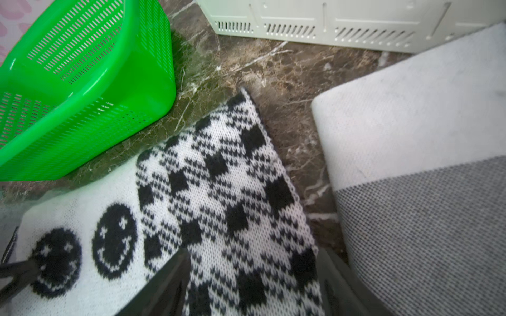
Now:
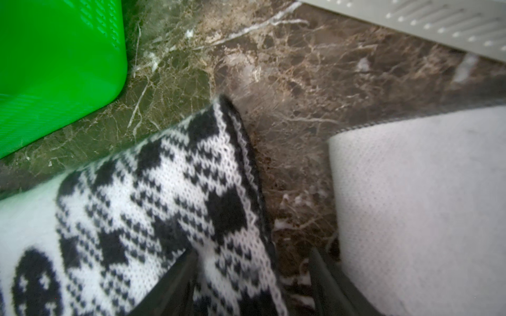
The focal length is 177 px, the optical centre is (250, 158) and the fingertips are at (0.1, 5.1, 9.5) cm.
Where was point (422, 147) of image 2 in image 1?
[359, 92]
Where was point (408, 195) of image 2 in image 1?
[357, 118]
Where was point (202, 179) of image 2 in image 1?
[237, 123]
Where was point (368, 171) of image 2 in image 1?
[333, 110]
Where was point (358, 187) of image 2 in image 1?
[329, 120]
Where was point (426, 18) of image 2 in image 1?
[354, 37]
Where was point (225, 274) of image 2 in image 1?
[254, 175]
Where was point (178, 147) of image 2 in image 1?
[221, 113]
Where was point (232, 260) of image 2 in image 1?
[258, 165]
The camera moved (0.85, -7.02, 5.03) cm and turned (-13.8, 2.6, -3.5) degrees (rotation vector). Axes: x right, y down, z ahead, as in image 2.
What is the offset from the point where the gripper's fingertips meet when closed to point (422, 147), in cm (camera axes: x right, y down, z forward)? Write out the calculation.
Match in image 1: (359, 92)
Lens distortion: small
Without the rotation = (359, 92) rotated by (13.8, -2.6, 3.5) degrees = (366, 48)
Disparity in y = 48 − 147 = -99 px
Pixels from centre = 48 − 158 = -110 px
Depth = (focal length × move down − pixels from centre × move ahead) / disparity = (177 × (-7.02) − (-110) × 5.03) / (-99) = (-1242.54 − (-553.3)) / (-99) = -689.24 / (-99) = 7.0 cm
Right of the camera = (x − centre x) × depth / focal length = (422 − 250) × 7.0 / 177 = 6.8 cm
Down from the camera = (y − centre y) × depth / focal length = (147 − 158) × 7.0 / 177 = -0.4 cm
Offset = (right, down, depth) − fingertips = (6.8, -0.4, 7.0) − (0.1, 5.1, 9.5) = (6.7, -5.5, -2.5) cm
Between the fingers? no
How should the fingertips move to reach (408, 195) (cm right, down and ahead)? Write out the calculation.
Match in image 1: (357, 118)
Lens distortion: small
Without the rotation = (357, 118) rotated by (13.8, -2.6, 3.5) degrees = (358, 79)
Disparity in y = 79 − 195 = -116 px
Pixels from centre = 79 − 158 = -79 px
Depth = (focal length × move down − pixels from centre × move ahead) / disparity = (177 × (-7.02) − (-79) × 5.03) / (-116) = (-1242.54 − (-397.37)) / (-116) = -845.17 / (-116) = 7.3 cm
Right of the camera = (x − centre x) × depth / focal length = (408 − 250) × 7.3 / 177 = 6.5 cm
Down from the camera = (y − centre y) × depth / focal length = (195 − 158) × 7.3 / 177 = 1.5 cm
Offset = (right, down, depth) − fingertips = (6.5, 1.5, 7.3) − (0.1, 5.1, 9.5) = (6.4, -3.6, -2.2) cm
Between the fingers? no
